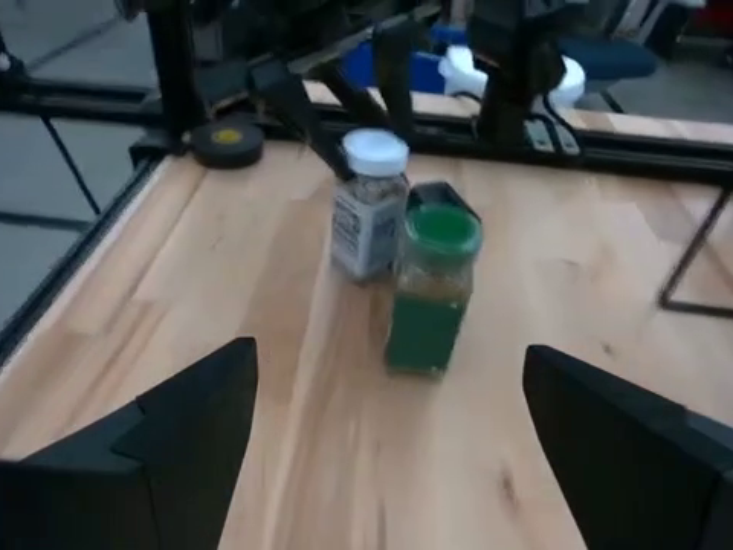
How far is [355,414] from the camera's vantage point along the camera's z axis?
30.2 cm

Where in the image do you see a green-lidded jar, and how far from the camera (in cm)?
(434, 291), 27.4 cm

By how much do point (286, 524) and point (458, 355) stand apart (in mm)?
160

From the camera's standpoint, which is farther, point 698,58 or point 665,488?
point 698,58

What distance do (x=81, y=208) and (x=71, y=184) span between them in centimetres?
20.5

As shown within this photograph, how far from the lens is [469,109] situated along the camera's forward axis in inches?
25.60

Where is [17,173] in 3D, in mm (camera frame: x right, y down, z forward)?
(-1471, -428, 2009)

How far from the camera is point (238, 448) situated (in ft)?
0.301

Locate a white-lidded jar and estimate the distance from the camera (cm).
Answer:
(367, 199), 34.5 cm

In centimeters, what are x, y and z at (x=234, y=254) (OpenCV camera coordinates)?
(-11.0, -1.7, 40.7)

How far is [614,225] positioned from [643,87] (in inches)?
140.94

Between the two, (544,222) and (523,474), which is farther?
(544,222)

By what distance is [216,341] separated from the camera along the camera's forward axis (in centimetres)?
33.5

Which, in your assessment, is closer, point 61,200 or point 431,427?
point 431,427

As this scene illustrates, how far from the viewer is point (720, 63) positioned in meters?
3.976

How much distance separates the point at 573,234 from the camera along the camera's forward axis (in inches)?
18.59

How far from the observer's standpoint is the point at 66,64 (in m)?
2.912

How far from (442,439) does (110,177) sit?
6.968ft

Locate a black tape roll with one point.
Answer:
(228, 145)

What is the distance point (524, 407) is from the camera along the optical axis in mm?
319
